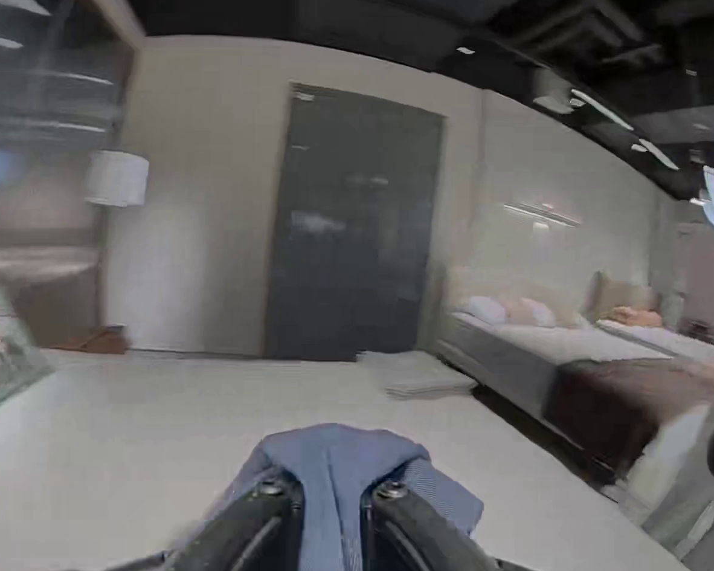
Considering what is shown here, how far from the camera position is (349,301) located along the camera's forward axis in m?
2.947

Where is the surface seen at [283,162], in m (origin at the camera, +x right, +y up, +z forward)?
(-0.580, 1.009, 2.645)

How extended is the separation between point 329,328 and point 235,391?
2.002 m

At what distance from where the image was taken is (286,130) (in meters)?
2.617

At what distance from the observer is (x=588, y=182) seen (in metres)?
3.566

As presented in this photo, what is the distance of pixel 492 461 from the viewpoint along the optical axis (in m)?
0.697

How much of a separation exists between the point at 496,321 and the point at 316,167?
1.921 meters

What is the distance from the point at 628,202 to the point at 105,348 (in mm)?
5875

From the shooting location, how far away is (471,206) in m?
3.157

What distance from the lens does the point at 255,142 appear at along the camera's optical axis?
2.563m

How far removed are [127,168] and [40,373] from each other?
54.25 inches

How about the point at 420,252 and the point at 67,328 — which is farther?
the point at 420,252

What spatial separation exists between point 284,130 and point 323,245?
3.351 ft

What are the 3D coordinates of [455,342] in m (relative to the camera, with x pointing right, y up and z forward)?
(0.834, -0.468, 2.804)

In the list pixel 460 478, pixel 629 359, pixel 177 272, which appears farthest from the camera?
pixel 177 272

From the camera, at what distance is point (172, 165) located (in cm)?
238.7

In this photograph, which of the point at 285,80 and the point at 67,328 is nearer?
the point at 67,328

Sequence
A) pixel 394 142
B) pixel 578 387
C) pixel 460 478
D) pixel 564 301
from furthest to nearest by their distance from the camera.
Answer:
1. pixel 564 301
2. pixel 394 142
3. pixel 578 387
4. pixel 460 478

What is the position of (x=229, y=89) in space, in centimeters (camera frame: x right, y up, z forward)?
(-101.5, 164.8, 244.3)

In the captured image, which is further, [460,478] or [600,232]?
[600,232]

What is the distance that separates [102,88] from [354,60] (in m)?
2.076

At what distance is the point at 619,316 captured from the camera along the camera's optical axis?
371.8 centimetres

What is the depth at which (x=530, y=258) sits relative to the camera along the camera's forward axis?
3.415 metres
